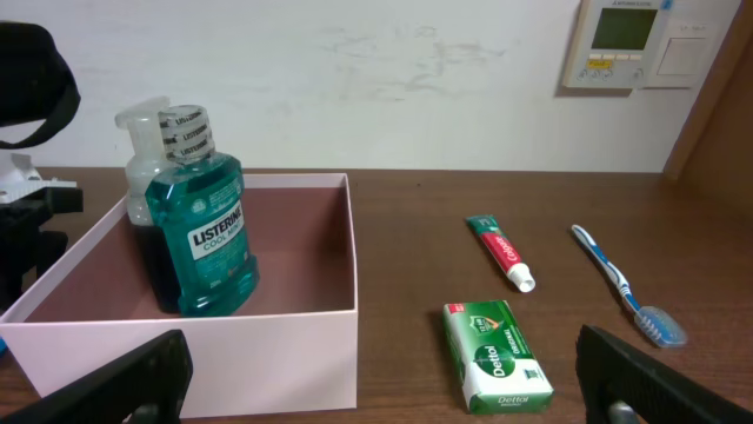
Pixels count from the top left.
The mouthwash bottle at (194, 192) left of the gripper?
yep
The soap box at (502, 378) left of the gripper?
nope
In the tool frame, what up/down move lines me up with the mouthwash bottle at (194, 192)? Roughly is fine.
down: 0.03 m
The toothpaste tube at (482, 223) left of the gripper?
nope
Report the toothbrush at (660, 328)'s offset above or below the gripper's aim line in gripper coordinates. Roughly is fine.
down: 0.15 m
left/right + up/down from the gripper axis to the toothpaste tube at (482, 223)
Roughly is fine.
right: 0.13 m and down: 0.14 m
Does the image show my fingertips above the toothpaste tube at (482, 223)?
nope
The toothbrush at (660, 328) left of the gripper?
nope
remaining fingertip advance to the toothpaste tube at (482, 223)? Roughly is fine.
0.34 m
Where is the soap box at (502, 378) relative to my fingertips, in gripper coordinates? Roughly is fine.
right: 0.09 m, down: 0.14 m and forward: 0.11 m
